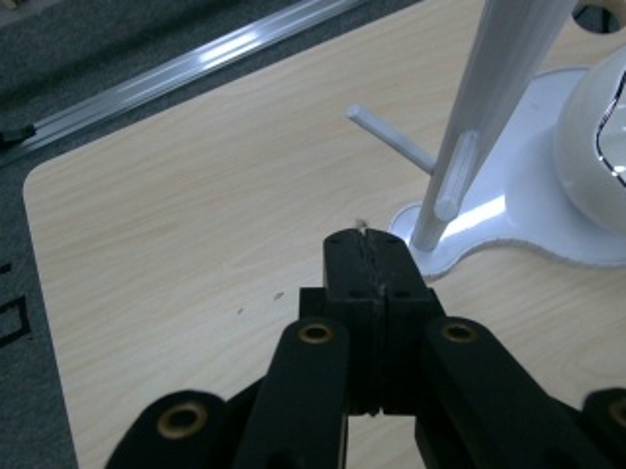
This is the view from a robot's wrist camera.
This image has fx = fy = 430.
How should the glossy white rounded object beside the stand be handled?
Grip it gently and avoid knocking it
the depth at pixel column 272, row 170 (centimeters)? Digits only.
37.0
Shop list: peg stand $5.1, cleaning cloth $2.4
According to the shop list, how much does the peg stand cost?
$5.1
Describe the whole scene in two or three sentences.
A black gripper reaches over a pale wood-grain tabletop with a rounded corner. To the right is a white stand with an upright post and short pegs, next to a glossy white rounded object with a dark line on it. Beyond the table are a dark grey carpet and a shiny metal rail.
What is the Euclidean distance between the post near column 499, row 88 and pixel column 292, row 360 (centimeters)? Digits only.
10.7
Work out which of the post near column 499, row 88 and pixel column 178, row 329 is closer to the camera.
post near column 499, row 88
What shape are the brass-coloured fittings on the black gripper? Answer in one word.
Round
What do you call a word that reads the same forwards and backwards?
A palindrome
